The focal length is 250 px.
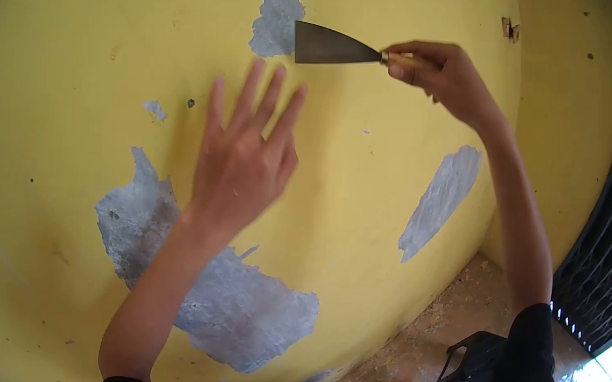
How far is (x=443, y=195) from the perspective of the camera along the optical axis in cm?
71.9

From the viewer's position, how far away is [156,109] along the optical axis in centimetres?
22.3

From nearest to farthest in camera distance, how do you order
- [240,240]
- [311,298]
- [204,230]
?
[204,230] < [240,240] < [311,298]

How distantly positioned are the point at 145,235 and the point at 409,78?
0.37 meters

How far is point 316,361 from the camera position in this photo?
2.607 feet

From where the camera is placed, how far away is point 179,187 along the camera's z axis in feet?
0.89

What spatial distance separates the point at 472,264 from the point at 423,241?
1.26 metres

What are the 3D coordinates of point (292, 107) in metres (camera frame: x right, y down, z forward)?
(-0.012, -0.077, 0.222)

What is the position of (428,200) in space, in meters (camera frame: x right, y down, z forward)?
(0.358, 0.025, 0.666)

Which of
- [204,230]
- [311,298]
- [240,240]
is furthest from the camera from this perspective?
[311,298]

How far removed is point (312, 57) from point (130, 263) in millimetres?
360

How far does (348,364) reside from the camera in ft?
3.52

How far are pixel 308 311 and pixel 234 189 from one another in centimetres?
47.4

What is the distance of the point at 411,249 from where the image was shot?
2.435 ft

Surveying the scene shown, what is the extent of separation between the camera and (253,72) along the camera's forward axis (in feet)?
0.69

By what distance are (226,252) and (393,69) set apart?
13.20 inches

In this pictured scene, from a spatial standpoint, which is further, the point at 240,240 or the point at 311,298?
the point at 311,298

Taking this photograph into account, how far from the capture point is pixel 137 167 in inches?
9.24

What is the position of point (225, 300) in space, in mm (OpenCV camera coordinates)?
(-145, 198, 403)

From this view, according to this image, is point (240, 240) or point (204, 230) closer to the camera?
point (204, 230)

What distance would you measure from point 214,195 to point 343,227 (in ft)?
1.11

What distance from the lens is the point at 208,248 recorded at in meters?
0.22
